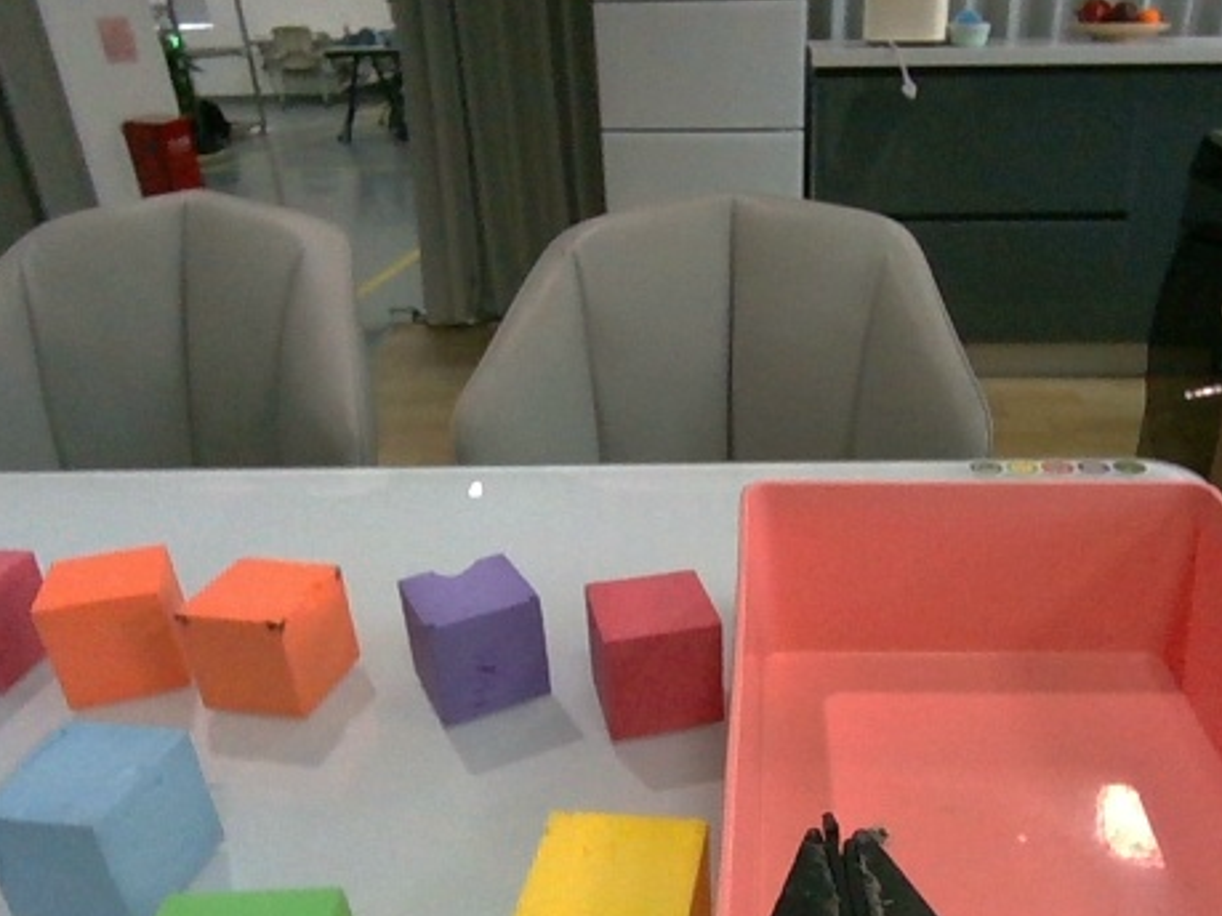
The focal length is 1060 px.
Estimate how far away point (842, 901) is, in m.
0.086
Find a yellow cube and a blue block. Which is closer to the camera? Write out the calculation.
Yellow cube: at (613, 914), depth ≈ 35.7 cm
Blue block: at (105, 826), depth ≈ 40.4 cm
Comparison: 35.7 < 40.4
Answer: yellow cube
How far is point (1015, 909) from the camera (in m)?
0.440
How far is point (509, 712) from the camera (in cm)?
56.8
